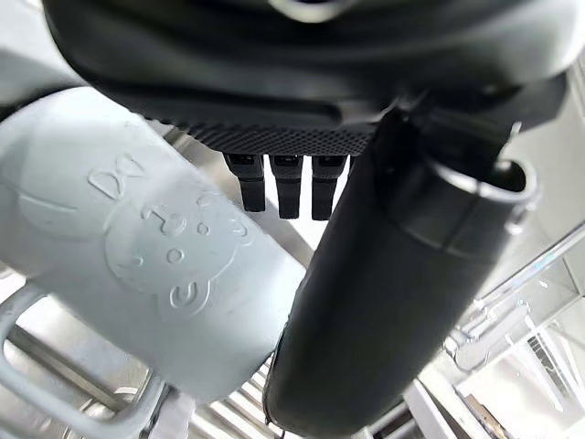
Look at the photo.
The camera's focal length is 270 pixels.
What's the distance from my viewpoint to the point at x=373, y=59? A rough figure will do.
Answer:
roughly 0.04m
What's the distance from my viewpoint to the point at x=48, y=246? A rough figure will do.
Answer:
roughly 0.11m
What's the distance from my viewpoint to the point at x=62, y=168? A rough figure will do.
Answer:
roughly 0.11m
